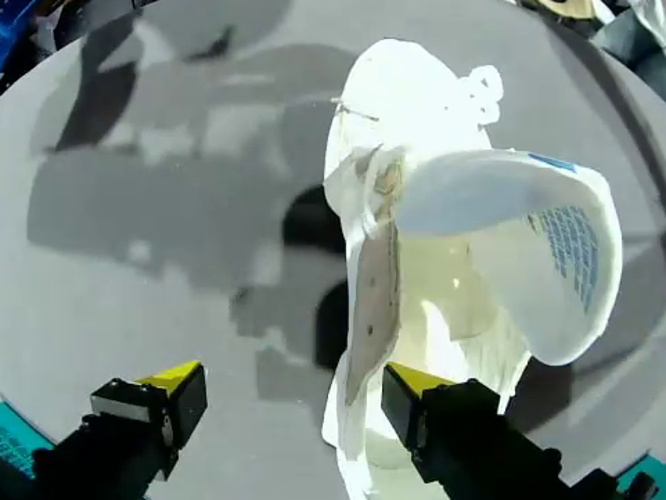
**What's the distance from my viewpoint to the surface at (89, 391)? (in meters) No need to be exact.**
0.19 metres

**Compute the depth of the surface at (265, 194) in camera coordinates. (in meters) No need to be exact.**
0.20 metres

**What depth does the camera see the surface at (446, 340) at? (in meters) No need to be exact.**
0.17 metres

**Estimate how far the surface at (215, 53) lies from the surface at (89, 391) in the physical scene. (in meters) No need to be exact.**
0.36 metres

**distance from camera to the surface at (154, 72)? (in meters) No need to be exact.**
0.21 metres

**From the camera, how far is the surface at (215, 53)? (in meters) No need to be exact.**
0.21 metres

**Say the depth of the surface at (251, 450). (in meters) No need to be exact.**
0.19 metres

